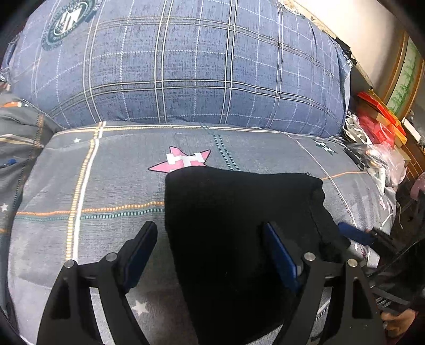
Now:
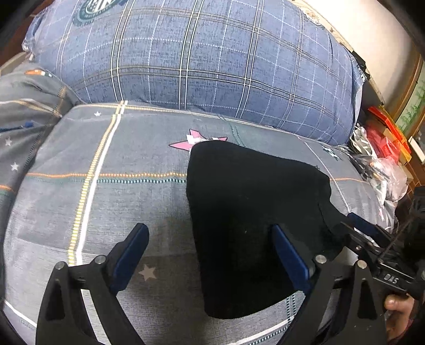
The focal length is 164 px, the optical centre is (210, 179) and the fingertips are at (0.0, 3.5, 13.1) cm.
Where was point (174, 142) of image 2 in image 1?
[153, 165]
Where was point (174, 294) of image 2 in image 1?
[166, 332]
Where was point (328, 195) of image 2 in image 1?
[320, 200]
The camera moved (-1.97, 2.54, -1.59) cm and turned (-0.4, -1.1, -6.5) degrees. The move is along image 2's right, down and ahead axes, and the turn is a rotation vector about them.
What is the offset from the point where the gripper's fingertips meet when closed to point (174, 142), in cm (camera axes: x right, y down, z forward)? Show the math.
Match in image 1: (153, 165)
Lens distortion: small
Corrected for the turn = (153, 165) rotated by (0.4, 1.1, 6.5) degrees = (158, 158)
Disparity in x = 158 − 174 = -16 px
Pixels from centre = 158 − 210 = -52 px
Depth = (focal length × move right − pixels from centre × move ahead) / disparity = (164 × (-1.97) − (-52) × (-1.59)) / (-16) = (-323.08 − 82.68) / (-16) = -405.76 / (-16) = 25.4 cm
Right of the camera ≈ -5.9 cm
Down from the camera ≈ -5.8 cm
From the fingertips = (right, down, depth) − fingertips = (-5.9, -5.8, 25.4) − (0.0, 3.5, 13.1) = (-5.9, -9.3, 12.3) cm
Between the fingers? no
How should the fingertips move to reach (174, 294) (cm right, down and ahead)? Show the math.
Match in image 1: (166, 332)
Lens distortion: too large to triangulate
Depth by eye ≈ 11.9 cm
Right of the camera ≈ -3.3 cm
Down from the camera ≈ 10.6 cm
From the fingertips = (right, down, depth) − fingertips = (-3.3, 10.6, 11.9) − (0.0, 3.5, 13.1) = (-3.3, 7.1, -1.2) cm
Between the fingers? no
